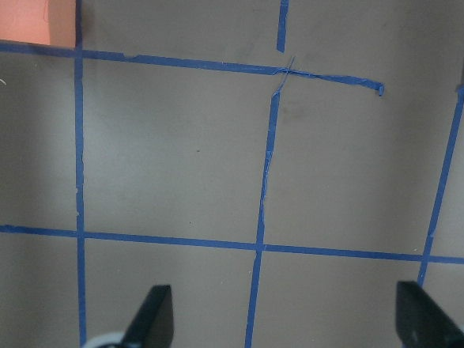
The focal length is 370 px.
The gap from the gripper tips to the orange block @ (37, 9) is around 15.1 inches.
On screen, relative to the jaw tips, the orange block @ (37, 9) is higher.
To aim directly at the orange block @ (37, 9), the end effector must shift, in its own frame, up.
